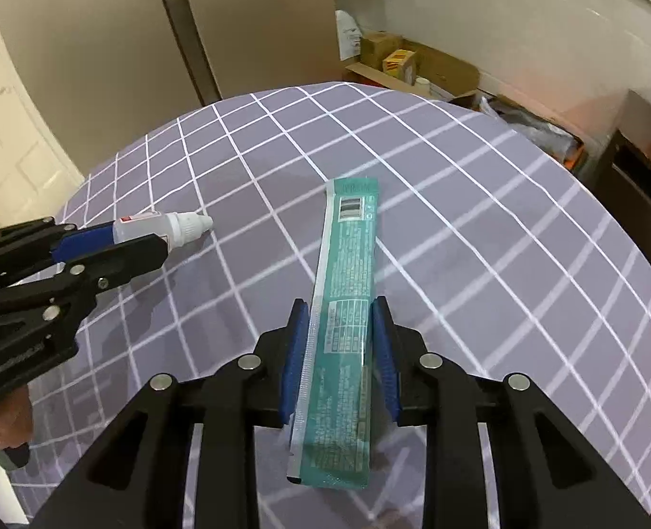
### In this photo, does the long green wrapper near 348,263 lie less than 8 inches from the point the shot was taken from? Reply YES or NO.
YES

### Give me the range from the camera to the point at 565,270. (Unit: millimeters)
roughly 130 millimeters

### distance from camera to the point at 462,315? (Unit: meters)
roughly 0.132 meters

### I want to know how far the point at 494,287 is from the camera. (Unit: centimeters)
roughly 13.5 centimeters

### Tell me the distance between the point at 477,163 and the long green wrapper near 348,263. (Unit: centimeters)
roughly 11.9 centimeters

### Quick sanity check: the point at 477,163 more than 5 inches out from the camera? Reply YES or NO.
YES

